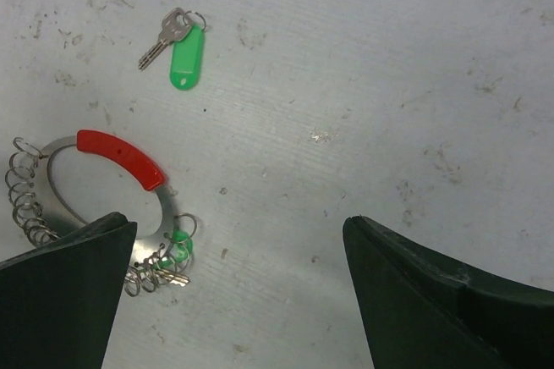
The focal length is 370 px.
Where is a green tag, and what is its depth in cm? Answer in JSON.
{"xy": [185, 65], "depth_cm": 26.5}
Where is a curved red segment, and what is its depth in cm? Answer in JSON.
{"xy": [98, 143], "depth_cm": 27.6}
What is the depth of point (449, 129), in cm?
22.8
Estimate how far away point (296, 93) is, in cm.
25.0
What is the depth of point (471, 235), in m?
0.223
